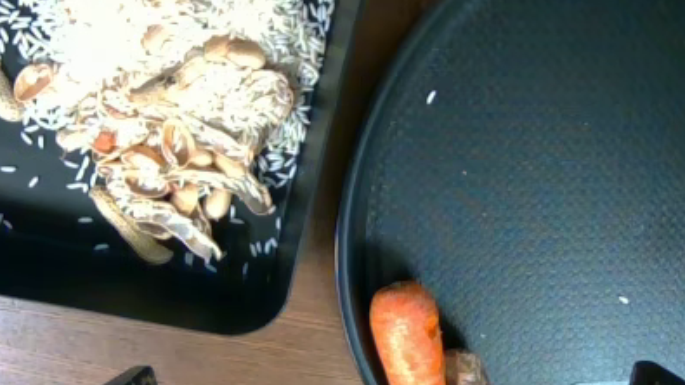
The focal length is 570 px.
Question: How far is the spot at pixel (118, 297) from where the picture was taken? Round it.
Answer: I'd estimate 26 centimeters.

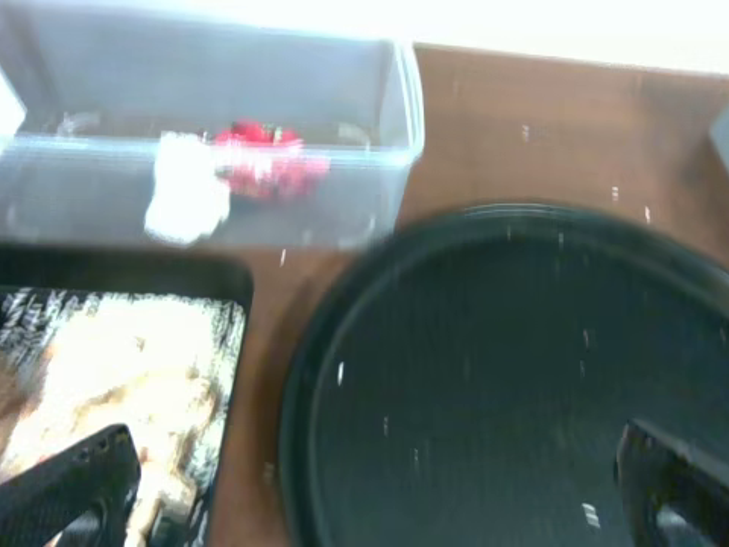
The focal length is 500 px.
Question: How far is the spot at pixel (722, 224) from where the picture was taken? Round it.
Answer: I'd estimate 42 centimeters.

